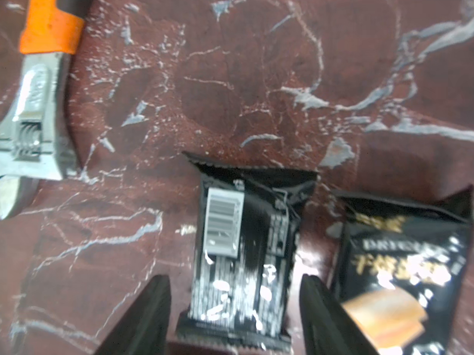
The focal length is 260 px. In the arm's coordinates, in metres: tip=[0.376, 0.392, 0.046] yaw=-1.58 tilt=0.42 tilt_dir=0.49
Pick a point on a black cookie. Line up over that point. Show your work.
Black cookie: at (242, 253)
Where the gripper would land: (242, 265)
Error right in the picture ≈ 0.000 m
Error up in the picture ≈ 0.006 m
Picture right, in the arm's axes = (cos(yaw), sin(yaw)) = (cos(-1.58), sin(-1.58)) = (-0.009, -1.000)
Picture up, in the arm's axes = (-sin(yaw), cos(yaw)) = (1.000, -0.009)
Move = error right × picture right + error up × picture up = 0.000 × (-0.009, -1.000) + 0.006 × (1.000, -0.009) = (0.006, 0.000) m
New position = tip + move = (0.376, 0.392) + (0.006, 0.000) = (0.382, 0.392) m
Length of the move = √(0.006² + 0.000²) = 0.006 m
Lined up before moving (within 0.02 m)? 0.006 < 0.02, so yes
